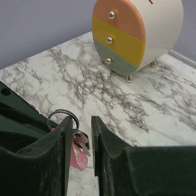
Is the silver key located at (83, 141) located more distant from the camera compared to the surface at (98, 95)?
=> No.
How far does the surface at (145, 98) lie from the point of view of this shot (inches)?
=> It's about 20.4 in away.
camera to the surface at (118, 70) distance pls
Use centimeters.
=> Roughly 55.2 cm from the viewpoint.
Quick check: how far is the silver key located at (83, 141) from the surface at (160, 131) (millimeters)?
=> They're about 337 mm apart.
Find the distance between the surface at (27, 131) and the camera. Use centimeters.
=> Roughly 14.7 cm.
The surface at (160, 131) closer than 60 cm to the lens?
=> Yes.
